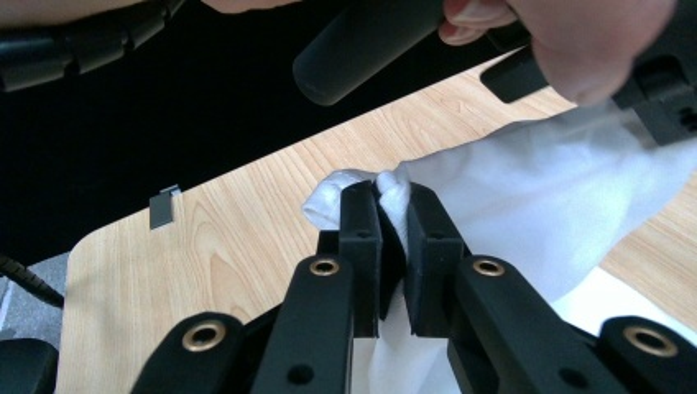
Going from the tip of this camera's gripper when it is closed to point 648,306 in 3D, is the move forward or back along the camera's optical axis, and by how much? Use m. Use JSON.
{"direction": "forward", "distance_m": 0.105}

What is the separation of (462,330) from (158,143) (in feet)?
3.183

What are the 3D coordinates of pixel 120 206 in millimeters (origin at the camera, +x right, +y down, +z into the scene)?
(-621, 26, 970)

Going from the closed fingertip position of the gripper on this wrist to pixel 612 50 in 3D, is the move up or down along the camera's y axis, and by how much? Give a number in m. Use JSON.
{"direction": "up", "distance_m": 0.034}

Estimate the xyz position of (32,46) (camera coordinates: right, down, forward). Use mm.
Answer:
(-62, -29, 69)

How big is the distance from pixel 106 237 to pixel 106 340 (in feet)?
0.366

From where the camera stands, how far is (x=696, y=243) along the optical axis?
0.796ft

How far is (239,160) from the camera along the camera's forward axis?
3.360 feet

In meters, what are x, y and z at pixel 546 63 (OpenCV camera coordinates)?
(0.043, -0.029, 0.076)

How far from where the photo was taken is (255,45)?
825 mm

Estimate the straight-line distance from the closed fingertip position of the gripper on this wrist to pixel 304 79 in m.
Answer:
0.062

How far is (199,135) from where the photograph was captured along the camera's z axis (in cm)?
91.9

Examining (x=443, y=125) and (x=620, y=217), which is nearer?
(x=620, y=217)

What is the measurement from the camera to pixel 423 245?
7.6 cm

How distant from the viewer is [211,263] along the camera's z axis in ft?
0.958

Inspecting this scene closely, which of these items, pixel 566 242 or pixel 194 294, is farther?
pixel 194 294

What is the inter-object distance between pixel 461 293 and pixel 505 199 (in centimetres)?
4.9

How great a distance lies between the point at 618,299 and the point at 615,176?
0.497 feet

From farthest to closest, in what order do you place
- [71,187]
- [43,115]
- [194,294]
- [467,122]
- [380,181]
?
[71,187] → [43,115] → [467,122] → [194,294] → [380,181]

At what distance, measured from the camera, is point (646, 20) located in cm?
6.1

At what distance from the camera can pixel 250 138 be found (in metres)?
0.990

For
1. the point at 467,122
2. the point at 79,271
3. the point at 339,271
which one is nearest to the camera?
the point at 339,271

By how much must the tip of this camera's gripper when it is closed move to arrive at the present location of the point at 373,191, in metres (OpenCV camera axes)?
(-0.001, -0.008, -0.005)

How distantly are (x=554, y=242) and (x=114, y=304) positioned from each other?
0.307 m

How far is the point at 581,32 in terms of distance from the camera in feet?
0.213

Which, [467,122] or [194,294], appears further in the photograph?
[467,122]

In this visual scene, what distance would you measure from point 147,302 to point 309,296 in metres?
0.266
